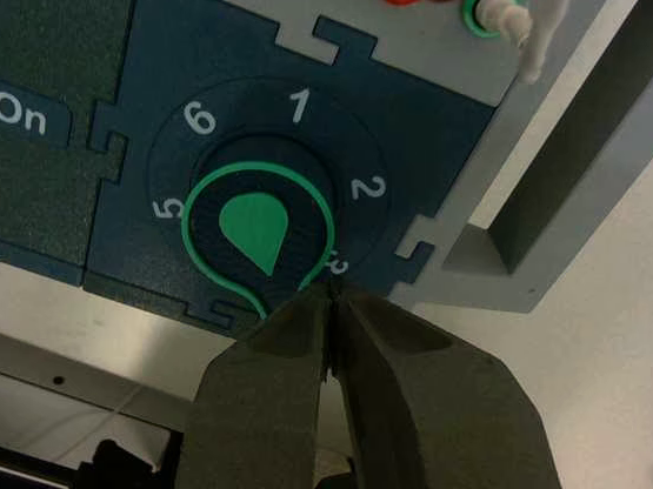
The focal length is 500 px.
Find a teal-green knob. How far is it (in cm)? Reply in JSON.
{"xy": [257, 230], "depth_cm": 13.1}
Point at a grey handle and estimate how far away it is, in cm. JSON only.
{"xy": [627, 136], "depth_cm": 13.3}
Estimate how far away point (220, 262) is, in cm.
14.2
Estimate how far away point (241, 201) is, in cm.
12.8
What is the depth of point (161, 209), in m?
0.155
